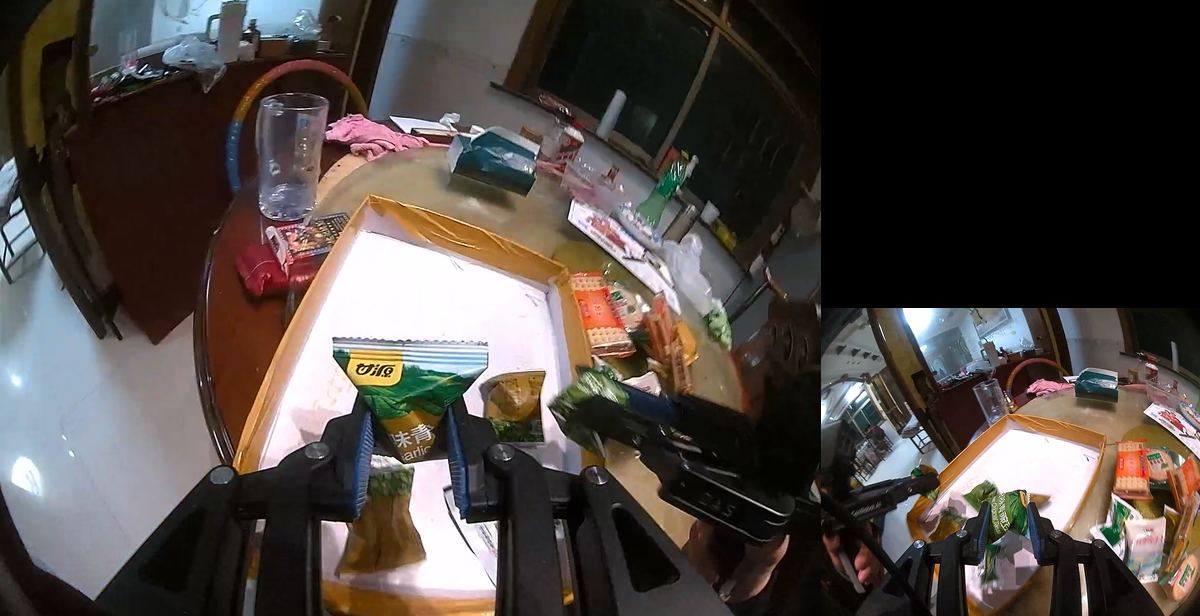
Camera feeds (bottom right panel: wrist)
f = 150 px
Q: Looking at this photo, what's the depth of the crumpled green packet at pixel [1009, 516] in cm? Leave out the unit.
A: 10.6
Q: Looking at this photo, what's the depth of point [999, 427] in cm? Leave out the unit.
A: 32.3
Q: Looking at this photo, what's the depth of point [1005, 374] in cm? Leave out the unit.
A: 107.3
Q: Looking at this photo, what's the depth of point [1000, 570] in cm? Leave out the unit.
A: 14.0
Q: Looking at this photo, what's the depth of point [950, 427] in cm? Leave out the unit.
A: 113.2
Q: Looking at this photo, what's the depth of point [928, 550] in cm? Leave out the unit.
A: 6.1
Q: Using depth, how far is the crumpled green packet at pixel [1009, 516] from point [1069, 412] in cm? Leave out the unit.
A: 40.2
